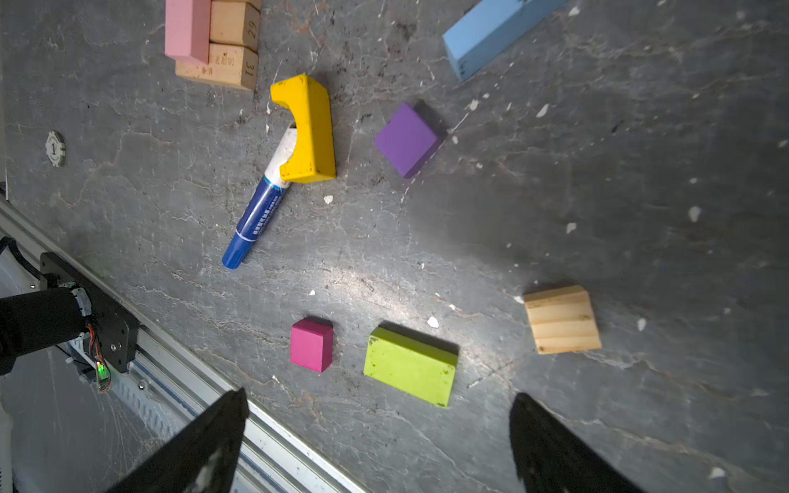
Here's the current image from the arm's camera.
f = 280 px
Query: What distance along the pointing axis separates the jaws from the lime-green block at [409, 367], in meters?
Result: 0.068 meters.
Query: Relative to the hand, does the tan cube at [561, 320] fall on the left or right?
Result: Right.
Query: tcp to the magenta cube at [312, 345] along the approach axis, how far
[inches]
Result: 3.7 inches.
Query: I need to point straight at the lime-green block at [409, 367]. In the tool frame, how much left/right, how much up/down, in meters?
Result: Right by 0.022 meters and down by 0.062 meters.
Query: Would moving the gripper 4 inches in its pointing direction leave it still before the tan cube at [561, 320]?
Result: No.
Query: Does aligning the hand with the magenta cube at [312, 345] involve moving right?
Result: No.
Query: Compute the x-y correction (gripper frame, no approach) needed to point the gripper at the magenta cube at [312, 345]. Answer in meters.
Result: Left by 0.048 meters and down by 0.070 meters.
